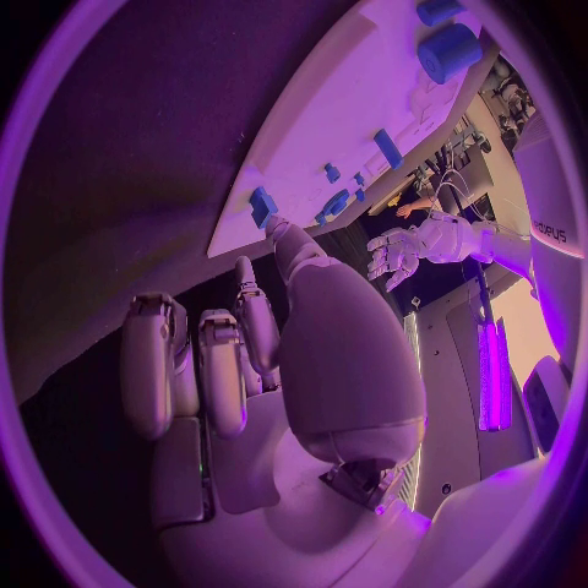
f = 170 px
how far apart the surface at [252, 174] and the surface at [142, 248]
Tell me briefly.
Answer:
Best guess: 99 millimetres.
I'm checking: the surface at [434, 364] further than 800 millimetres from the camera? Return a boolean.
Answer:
true
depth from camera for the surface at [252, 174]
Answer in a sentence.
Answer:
It's 114 millimetres away.
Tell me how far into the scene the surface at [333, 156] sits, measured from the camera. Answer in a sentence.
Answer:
The camera is 136 millimetres from the surface at [333, 156].
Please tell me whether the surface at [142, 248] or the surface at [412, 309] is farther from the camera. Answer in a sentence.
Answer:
That's the surface at [412, 309].
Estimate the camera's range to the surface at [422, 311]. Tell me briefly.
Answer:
Looks like 2294 millimetres.
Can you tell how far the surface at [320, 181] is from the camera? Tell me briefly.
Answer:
Somewhere near 171 millimetres.
